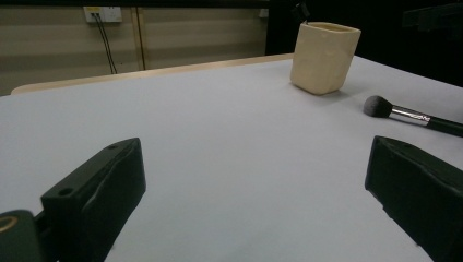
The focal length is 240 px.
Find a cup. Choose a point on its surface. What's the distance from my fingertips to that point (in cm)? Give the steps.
Where the fingertips would meet: at (252, 146), depth ≈ 11.4 cm
Cup: at (327, 42), depth ≈ 36.9 cm
Forward = object depth - fingertip depth = 36.9 - 11.4 = 25.5 cm
Right of the fingertips ≈ 13.9 cm
Down from the fingertips ≈ -14.7 cm
Distance = √(forward² + right² + down²) = √(25.5² + 13.9² + (-14.7)²) = 32.6 cm
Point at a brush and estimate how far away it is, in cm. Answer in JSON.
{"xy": [378, 107], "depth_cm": 36.0}
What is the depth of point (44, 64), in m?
1.188
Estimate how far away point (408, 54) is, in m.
0.861
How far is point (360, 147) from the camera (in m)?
0.295
